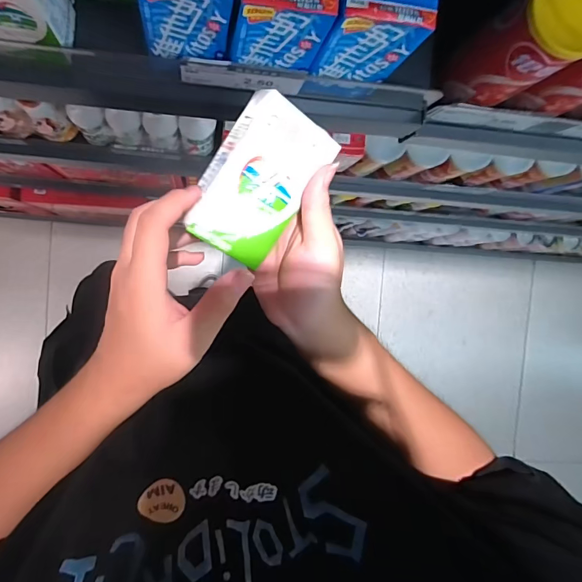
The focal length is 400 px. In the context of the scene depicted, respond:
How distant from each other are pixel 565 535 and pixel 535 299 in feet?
5.600

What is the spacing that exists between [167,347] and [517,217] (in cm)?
107.9

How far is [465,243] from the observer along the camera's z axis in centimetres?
141.7

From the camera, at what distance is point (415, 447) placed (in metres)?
0.357

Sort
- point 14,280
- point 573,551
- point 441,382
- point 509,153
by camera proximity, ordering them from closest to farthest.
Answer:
point 573,551 < point 509,153 < point 14,280 < point 441,382

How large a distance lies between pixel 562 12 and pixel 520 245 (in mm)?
1192

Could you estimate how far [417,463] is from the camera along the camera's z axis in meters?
0.358

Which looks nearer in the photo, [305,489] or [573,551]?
[305,489]

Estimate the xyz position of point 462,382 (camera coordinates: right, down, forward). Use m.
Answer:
(0.662, 0.363, 1.730)

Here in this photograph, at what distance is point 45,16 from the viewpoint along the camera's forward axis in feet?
0.837

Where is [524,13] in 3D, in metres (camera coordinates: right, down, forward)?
(0.165, -0.201, 0.313)

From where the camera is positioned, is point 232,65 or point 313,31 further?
point 232,65

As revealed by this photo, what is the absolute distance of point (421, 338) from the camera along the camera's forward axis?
5.430 ft

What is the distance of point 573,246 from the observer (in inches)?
56.80

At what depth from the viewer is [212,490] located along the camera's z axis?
0.223 meters

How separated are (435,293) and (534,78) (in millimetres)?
1387

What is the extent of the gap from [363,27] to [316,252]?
155mm

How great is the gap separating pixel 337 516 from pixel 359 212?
91.9cm

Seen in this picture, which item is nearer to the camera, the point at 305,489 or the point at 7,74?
the point at 305,489

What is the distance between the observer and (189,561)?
0.606ft

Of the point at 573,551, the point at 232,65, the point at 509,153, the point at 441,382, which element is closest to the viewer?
the point at 573,551

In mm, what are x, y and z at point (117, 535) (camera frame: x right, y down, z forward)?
(-88, 122, 190)

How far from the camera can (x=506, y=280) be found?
174.3 cm
